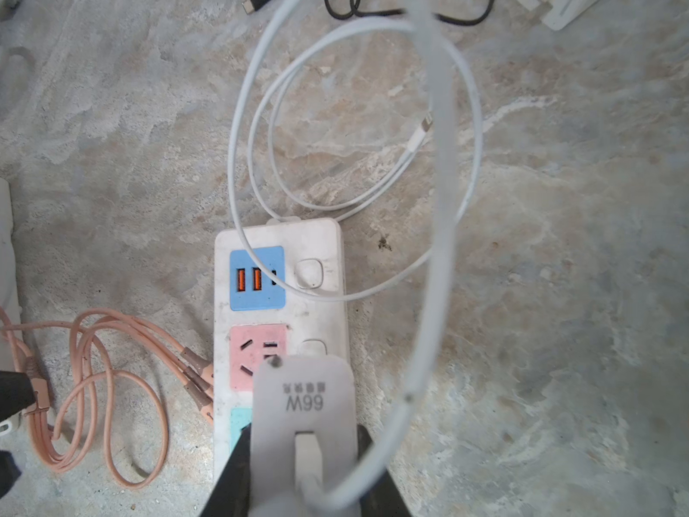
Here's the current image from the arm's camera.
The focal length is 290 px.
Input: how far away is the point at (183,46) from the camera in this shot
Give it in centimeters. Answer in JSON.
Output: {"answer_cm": 23.9}
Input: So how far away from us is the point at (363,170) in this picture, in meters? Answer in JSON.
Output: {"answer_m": 0.206}
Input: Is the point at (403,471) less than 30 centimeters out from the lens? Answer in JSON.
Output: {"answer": true}
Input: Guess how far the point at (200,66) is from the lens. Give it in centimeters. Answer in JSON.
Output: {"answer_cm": 23.4}
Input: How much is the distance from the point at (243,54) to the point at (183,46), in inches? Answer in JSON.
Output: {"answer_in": 2.3}
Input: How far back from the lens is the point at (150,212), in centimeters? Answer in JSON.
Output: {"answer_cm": 21.1}
